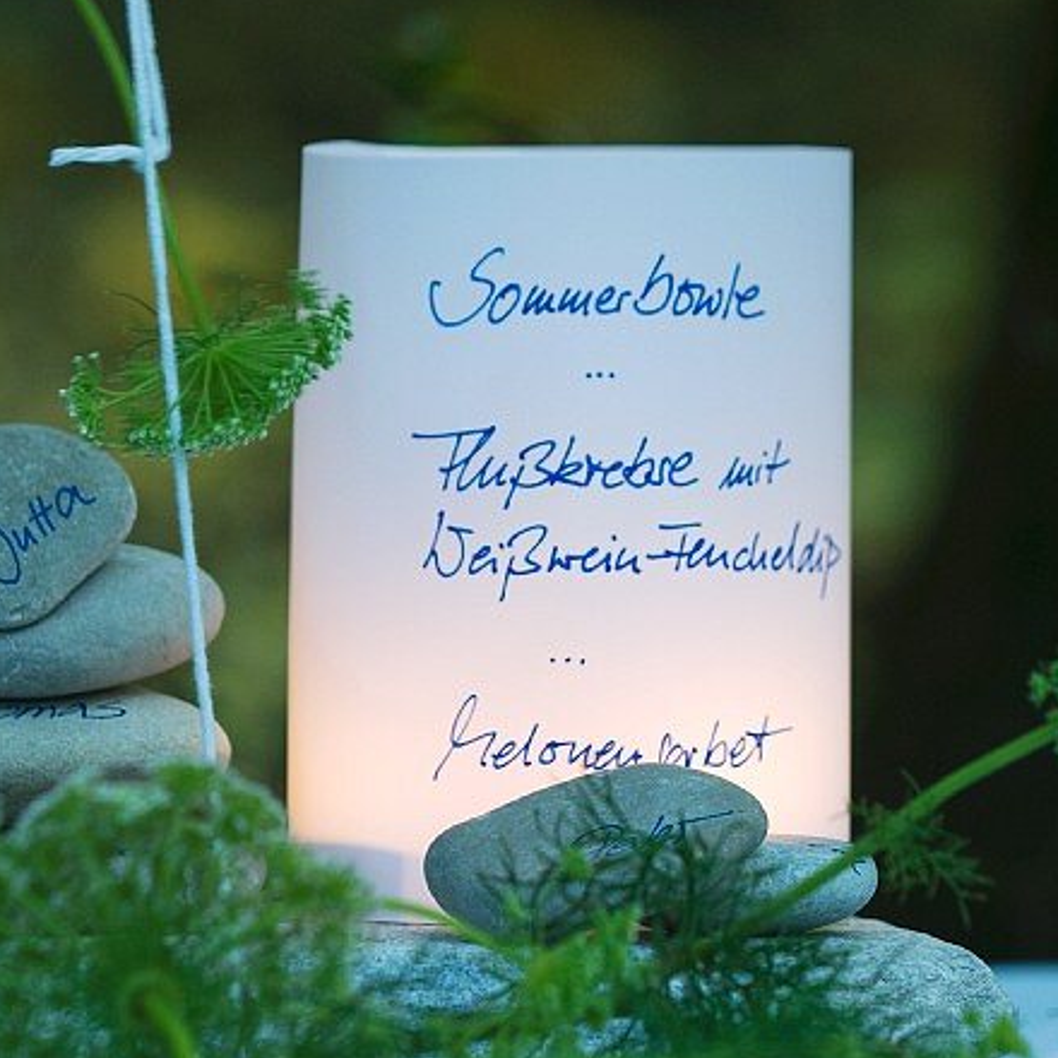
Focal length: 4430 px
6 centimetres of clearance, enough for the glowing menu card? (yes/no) No
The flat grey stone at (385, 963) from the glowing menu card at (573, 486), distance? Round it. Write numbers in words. Fourteen centimetres
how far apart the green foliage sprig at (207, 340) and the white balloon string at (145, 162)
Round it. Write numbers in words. Five centimetres
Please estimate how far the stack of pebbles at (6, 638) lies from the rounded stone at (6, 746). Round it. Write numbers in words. Three centimetres
